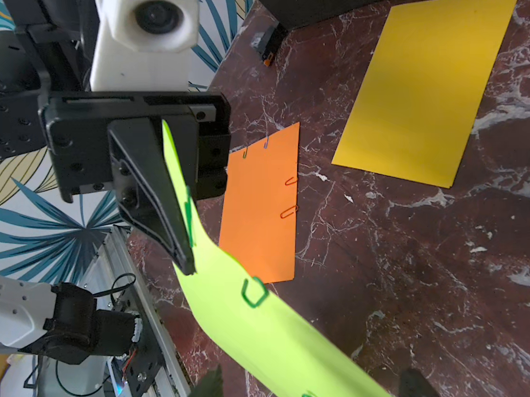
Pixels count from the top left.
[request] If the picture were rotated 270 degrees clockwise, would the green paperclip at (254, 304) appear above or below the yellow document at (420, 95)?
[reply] below
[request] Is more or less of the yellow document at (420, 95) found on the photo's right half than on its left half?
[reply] more
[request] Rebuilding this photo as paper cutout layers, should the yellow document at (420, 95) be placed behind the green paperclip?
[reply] yes
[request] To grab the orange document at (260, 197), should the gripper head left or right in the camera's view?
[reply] left
